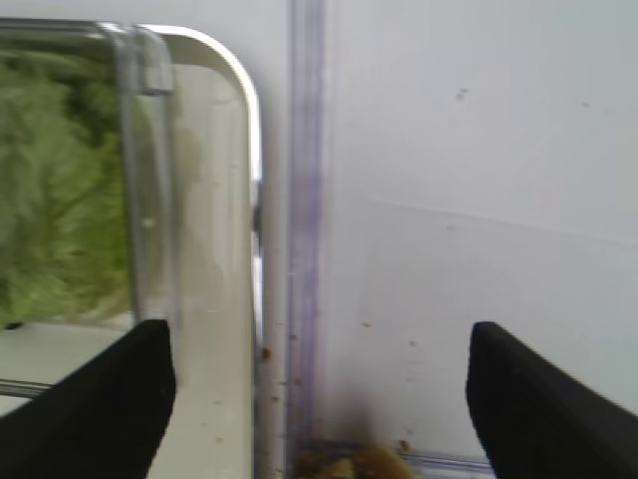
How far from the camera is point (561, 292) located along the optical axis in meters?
0.22

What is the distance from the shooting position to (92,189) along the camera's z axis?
187mm

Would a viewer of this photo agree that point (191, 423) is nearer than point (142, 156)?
No

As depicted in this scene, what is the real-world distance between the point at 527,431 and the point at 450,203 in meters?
0.13

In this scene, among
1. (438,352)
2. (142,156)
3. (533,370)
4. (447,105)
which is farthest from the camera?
(438,352)

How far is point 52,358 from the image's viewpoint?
23.9 centimetres

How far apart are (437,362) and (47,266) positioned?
0.17m

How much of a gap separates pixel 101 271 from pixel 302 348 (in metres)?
0.10

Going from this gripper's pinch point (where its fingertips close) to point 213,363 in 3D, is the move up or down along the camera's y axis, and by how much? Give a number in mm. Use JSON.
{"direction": "down", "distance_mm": 34}

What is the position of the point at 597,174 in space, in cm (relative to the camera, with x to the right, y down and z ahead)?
(11.6, -2.1, 20.7)

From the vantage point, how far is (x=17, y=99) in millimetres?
182

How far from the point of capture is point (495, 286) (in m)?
0.22

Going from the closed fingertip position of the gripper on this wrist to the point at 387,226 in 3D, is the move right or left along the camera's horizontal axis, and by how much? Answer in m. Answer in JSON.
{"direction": "right", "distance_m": 0.029}

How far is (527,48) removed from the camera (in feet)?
0.65

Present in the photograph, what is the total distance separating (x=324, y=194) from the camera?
215 mm

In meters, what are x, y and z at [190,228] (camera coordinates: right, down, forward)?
(-0.059, 0.002, 0.219)

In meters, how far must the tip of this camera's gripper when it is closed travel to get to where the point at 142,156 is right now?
0.11

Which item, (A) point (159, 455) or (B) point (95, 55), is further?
(A) point (159, 455)

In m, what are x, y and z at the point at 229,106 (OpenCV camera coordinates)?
(-0.039, -0.050, 0.207)

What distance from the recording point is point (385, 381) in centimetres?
23.2

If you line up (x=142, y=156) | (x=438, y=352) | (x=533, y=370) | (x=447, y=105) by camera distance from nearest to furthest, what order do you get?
(x=533, y=370) < (x=142, y=156) < (x=447, y=105) < (x=438, y=352)

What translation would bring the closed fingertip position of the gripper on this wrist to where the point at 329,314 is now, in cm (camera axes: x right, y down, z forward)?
(0.4, 0.9, 10.7)

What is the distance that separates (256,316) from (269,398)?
42 mm

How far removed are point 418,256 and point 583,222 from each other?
0.234 ft

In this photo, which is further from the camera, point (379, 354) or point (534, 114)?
point (379, 354)

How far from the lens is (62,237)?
7.49 inches

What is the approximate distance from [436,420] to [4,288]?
202mm
